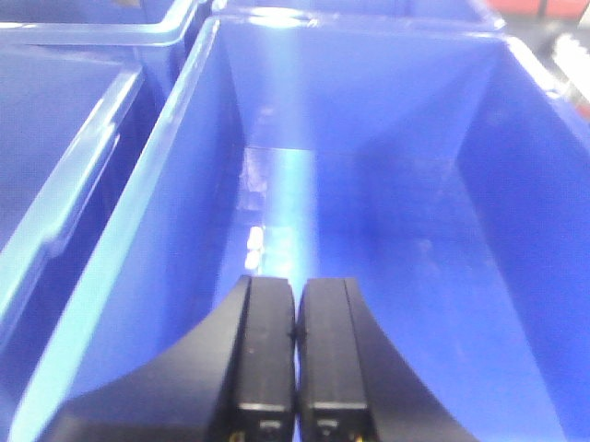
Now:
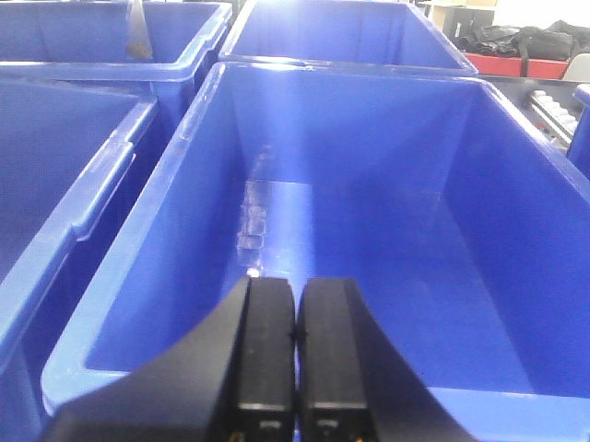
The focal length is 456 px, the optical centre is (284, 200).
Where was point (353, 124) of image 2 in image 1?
[361, 87]
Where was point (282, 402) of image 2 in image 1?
moved
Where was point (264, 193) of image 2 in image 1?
[264, 162]
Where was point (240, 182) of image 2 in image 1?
[238, 149]
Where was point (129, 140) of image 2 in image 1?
[112, 120]
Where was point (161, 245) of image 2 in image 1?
[148, 248]
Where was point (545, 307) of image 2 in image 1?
[564, 302]
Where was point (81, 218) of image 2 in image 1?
[58, 221]
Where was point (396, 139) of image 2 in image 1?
[408, 103]
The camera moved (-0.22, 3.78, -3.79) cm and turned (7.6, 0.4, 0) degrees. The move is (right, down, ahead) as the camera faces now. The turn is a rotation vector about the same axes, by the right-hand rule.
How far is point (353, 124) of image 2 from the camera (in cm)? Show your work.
Match in image 1: (361, 87)
Lens distortion: small
Without the rotation = (361, 87) rotated by (-7.6, -0.4, 0) degrees = (356, 150)
Shift in y = 150 - 124 = 26 px
Pixels from centre = 150 - 200 = -50 px
Depth = (focal length * move down - pixels from centre * move ahead) / shift = (456 * 3.78 - (-50) * (-3.79)) / 26 = (1723.68 - 189.5) / 26 = 1534.18 / 26 = 59.0 cm
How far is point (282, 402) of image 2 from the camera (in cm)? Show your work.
Match in image 1: it moved, so can't triangulate
Depth by eye ≈ 7.9 cm
